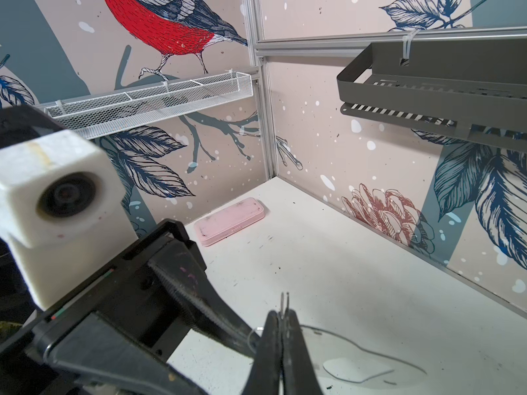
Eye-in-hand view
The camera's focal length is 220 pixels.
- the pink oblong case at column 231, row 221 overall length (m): 0.207
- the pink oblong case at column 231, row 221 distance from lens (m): 0.655
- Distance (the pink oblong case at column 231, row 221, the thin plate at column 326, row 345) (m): 0.387
